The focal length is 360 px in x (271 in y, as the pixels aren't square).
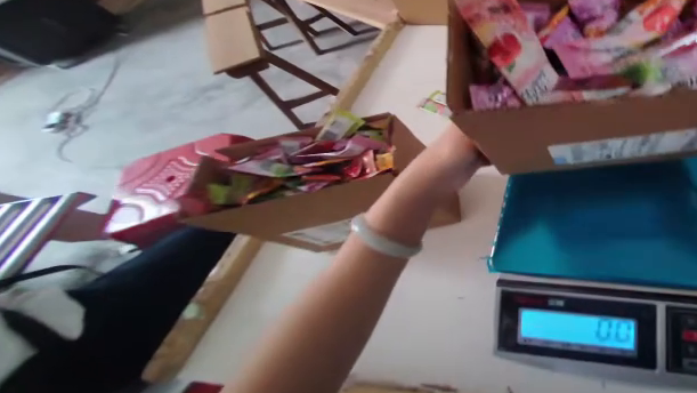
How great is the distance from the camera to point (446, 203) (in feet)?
1.65

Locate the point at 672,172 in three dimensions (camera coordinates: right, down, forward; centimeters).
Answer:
(35.3, -1.7, 33.1)

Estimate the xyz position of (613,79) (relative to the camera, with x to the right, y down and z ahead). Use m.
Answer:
(0.129, -0.078, 0.153)

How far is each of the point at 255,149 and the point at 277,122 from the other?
1512 millimetres

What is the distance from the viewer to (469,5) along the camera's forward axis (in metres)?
0.16

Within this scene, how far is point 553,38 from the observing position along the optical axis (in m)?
0.18

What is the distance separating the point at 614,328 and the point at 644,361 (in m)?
0.04

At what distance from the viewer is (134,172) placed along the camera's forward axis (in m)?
1.29

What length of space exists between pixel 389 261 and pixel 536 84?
210mm

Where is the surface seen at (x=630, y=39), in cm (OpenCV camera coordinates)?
(14.7, -11.6, 15.4)

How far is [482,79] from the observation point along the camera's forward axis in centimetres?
19.8

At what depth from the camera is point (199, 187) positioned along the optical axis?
0.52m

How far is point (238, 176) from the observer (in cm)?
53.6

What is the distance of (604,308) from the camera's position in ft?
1.08

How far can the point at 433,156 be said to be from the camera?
0.28m
